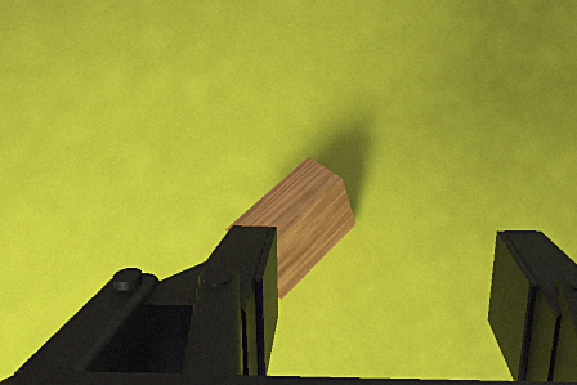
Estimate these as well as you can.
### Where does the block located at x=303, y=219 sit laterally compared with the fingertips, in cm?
2.6 centimetres left, more or less.

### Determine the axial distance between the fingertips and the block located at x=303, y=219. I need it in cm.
Approximately 10.7 centimetres.

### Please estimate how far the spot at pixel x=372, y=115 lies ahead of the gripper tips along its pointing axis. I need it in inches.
Close to 8.1 inches.

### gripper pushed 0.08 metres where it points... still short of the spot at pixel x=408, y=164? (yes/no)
Yes

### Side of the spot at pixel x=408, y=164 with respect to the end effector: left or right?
Going by the photo, right.

